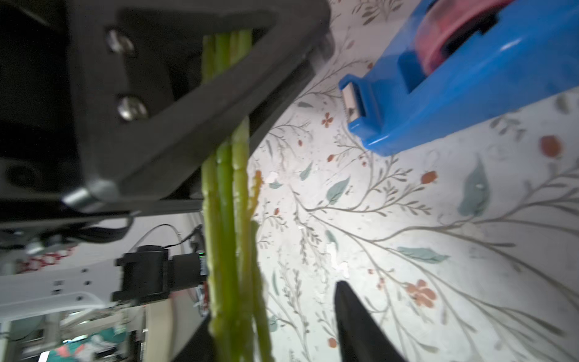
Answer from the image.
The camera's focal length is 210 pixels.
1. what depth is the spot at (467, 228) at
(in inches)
The camera is 4.5 inches from the spot at (467, 228).
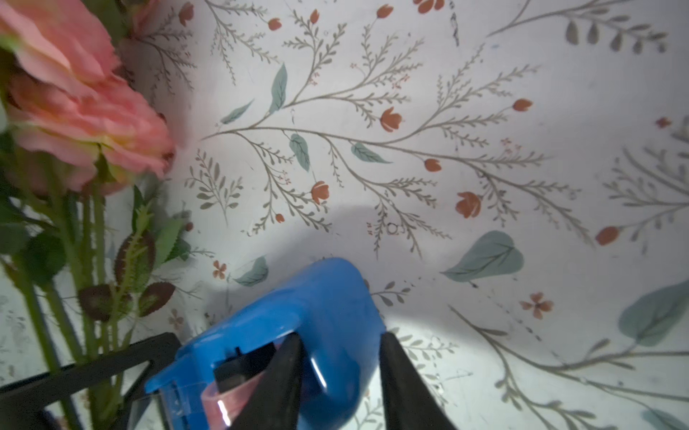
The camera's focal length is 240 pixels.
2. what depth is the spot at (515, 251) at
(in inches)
The camera is 4.3 inches from the spot at (515, 251).
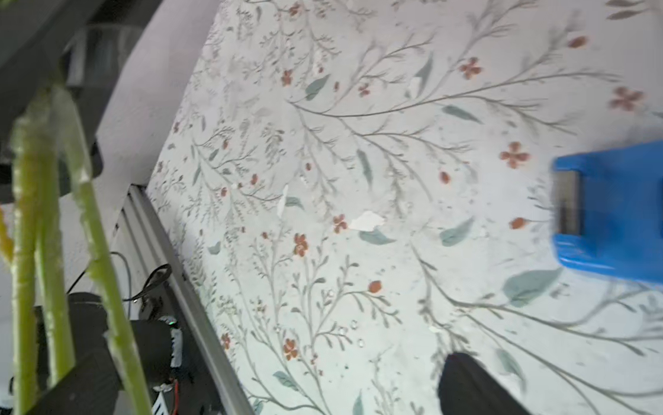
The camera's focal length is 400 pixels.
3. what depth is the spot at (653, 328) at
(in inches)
The camera is 7.8 inches from the spot at (653, 328).
